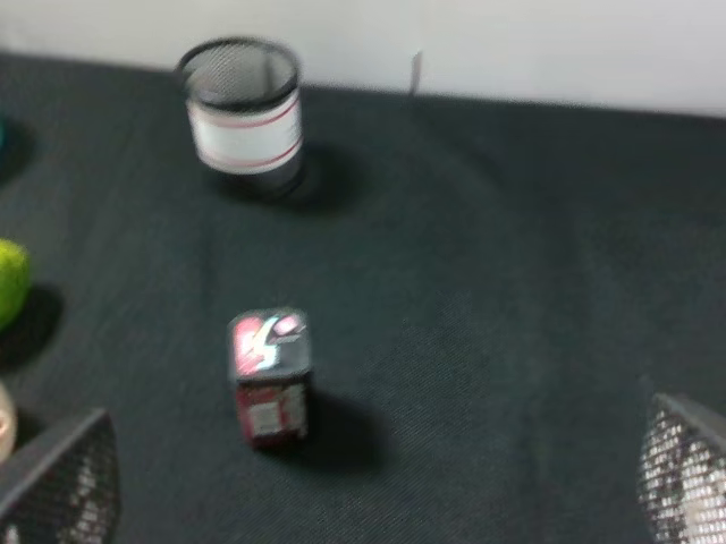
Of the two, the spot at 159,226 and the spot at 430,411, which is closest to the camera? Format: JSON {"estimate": "spot at 430,411"}
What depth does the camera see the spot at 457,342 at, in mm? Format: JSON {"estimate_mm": 460}
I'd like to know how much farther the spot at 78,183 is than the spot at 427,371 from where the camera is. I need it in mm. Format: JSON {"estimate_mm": 110}
